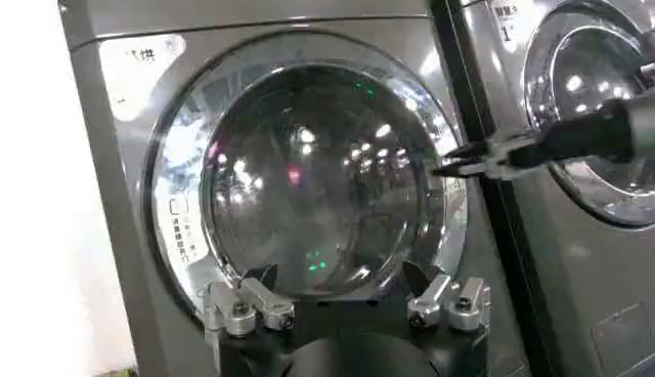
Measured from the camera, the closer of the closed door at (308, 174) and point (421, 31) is the closed door at (308, 174).
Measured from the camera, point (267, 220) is 57 centimetres away.
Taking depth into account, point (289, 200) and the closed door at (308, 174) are 6 centimetres apart.
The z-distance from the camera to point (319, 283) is 59 centimetres.
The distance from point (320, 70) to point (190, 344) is 49 centimetres.
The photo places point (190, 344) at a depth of 50 centimetres.
